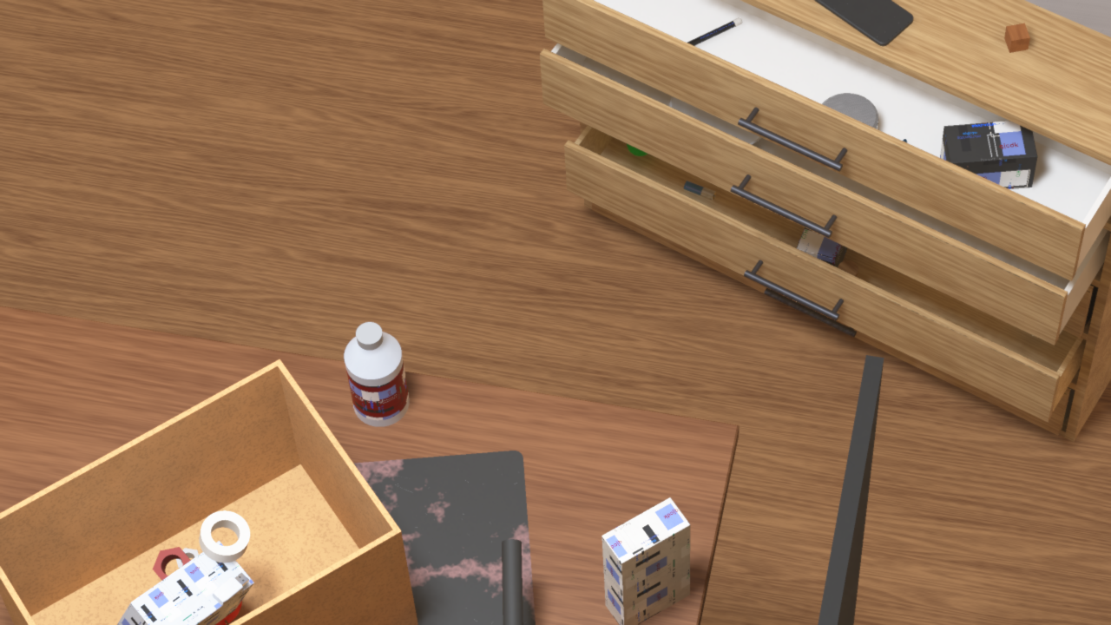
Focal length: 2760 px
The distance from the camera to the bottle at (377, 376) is 3.2 m.
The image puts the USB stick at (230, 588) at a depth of 3.0 m.
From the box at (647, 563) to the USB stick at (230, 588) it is 0.4 m.
